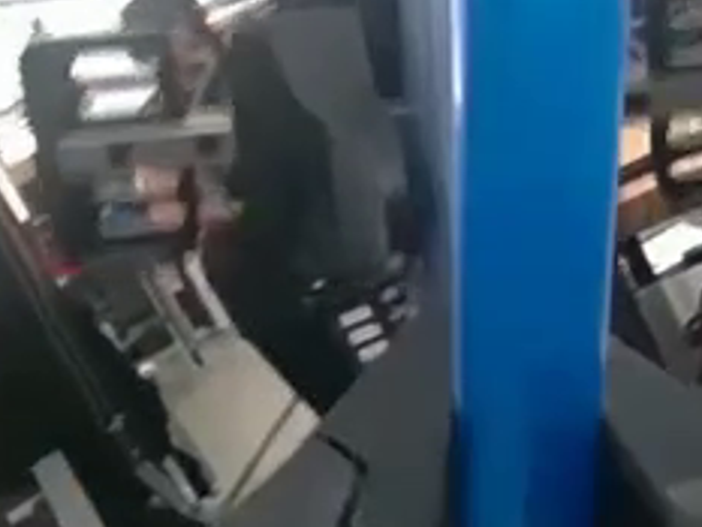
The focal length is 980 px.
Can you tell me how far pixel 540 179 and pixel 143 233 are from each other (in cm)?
17.0

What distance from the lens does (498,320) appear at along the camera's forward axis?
7.3 cm

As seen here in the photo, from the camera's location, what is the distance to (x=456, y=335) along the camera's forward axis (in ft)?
0.244

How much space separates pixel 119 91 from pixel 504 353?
0.173 meters

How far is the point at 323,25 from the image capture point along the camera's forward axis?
21.0cm

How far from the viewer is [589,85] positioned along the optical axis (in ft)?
0.218

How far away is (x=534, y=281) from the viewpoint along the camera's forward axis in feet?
0.235

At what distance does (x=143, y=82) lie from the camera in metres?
0.227

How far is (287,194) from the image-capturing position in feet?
0.718

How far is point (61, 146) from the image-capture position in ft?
0.751

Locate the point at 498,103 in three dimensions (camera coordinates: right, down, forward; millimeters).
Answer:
(10, -11, 67)

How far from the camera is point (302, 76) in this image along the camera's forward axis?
0.212 meters

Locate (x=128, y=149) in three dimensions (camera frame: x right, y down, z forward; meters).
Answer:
(-0.051, -0.027, 0.229)

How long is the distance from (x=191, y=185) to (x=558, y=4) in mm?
171

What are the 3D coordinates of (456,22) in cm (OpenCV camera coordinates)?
(0.8, -1.7, 6.7)
